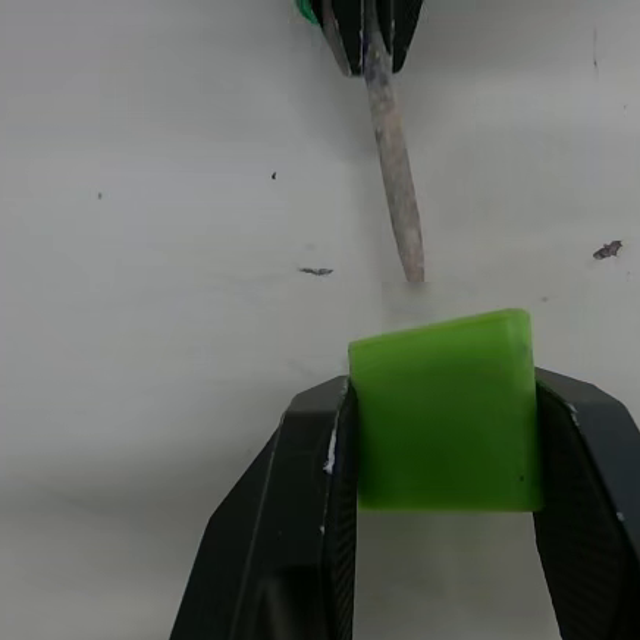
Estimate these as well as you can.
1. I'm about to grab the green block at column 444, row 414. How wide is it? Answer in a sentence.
For the green block at column 444, row 414, the width is 0.026 m.
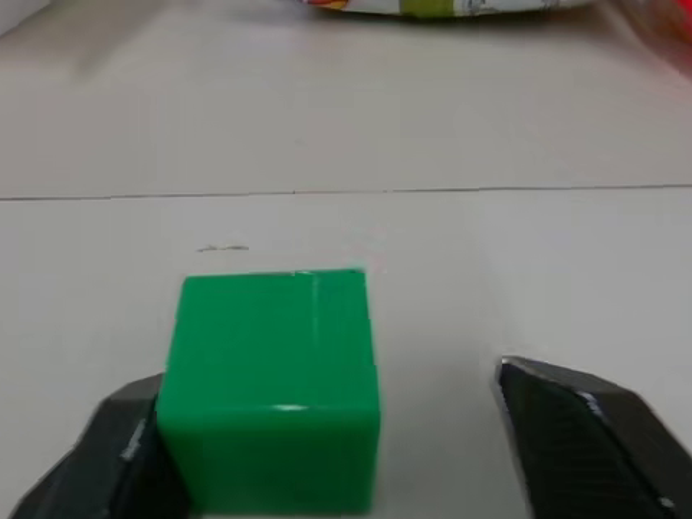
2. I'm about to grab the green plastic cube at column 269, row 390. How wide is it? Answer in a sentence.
For the green plastic cube at column 269, row 390, the width is 0.029 m.
